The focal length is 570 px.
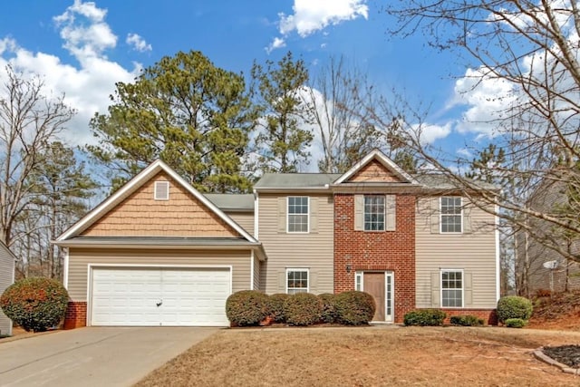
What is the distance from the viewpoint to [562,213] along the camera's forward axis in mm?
10312

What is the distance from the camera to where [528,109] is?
30.0ft

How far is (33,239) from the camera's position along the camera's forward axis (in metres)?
40.4

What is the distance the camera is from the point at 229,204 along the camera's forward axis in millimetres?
22609

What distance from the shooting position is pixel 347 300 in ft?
58.2

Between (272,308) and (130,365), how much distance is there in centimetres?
776

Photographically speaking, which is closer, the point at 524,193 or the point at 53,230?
the point at 524,193

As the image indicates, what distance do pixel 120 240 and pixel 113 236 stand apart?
2.10 feet

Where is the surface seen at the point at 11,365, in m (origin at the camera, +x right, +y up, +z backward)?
(-5.10, -3.15, -10.49)

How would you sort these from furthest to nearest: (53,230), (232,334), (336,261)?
(53,230), (336,261), (232,334)

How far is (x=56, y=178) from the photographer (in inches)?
1417

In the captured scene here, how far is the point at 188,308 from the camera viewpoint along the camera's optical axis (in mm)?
18328

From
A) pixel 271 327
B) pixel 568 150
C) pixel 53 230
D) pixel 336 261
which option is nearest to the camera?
pixel 568 150

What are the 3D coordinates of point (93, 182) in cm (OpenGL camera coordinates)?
(-1126, 62, -3291)

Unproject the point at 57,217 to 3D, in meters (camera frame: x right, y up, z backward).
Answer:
(-15.94, -1.68, -39.34)

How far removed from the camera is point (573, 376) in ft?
27.3

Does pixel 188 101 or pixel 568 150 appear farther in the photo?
pixel 188 101

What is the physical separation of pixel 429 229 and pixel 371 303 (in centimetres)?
477

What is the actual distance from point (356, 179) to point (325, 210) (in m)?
1.62

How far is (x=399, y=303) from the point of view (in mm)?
20531

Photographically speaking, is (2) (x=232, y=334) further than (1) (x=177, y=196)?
No

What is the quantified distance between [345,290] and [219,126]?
14.0 m

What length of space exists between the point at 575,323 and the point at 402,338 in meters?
9.48
